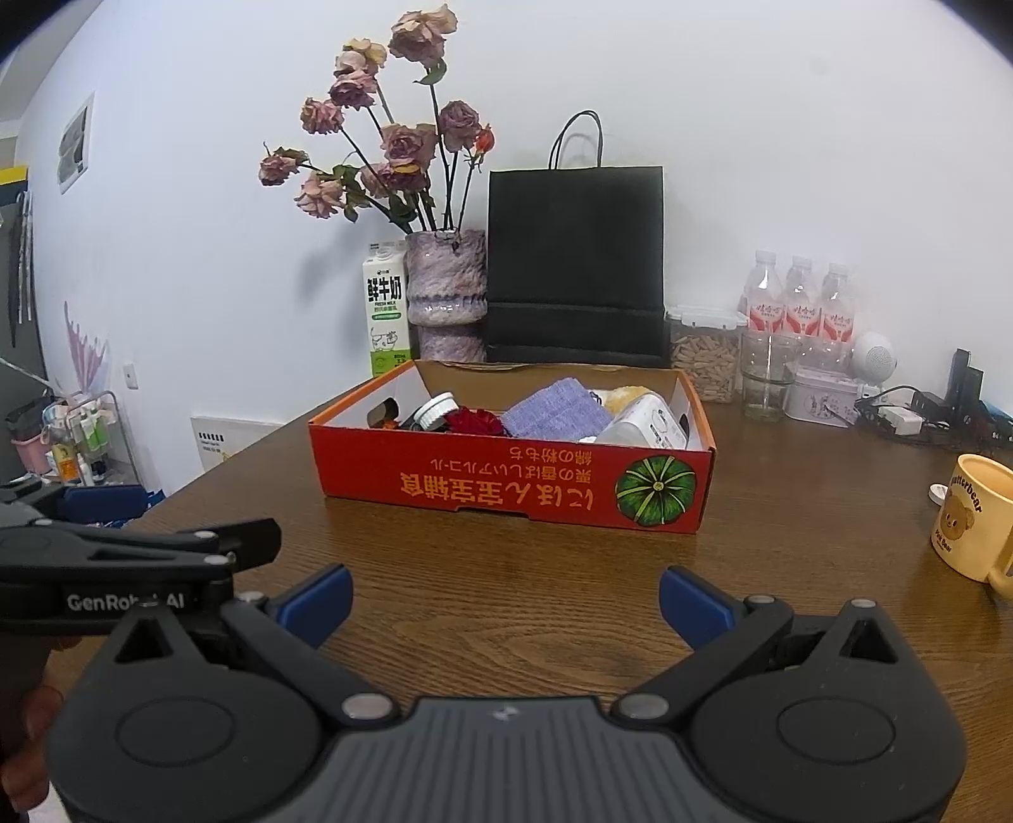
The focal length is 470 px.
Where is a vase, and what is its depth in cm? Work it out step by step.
Pixel: (448, 307)
Opposite edges: (407, 297), (486, 295)
Apparent span = √((486 - 407)² + (297 - 295)²) = 79 px
Actual span ≈ 12.1 cm
Depth = focal length × actual span / apparent span = 470 × 12.1 / 79 = 72.0 cm
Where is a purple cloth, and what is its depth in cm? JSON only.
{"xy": [564, 409], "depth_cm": 42.8}
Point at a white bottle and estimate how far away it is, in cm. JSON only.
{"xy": [799, 290], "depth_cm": 58.0}
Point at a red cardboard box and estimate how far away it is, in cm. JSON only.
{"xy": [620, 487], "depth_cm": 33.4}
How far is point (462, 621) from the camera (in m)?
0.268
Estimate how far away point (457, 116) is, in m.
0.497
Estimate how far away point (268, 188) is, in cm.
81.2
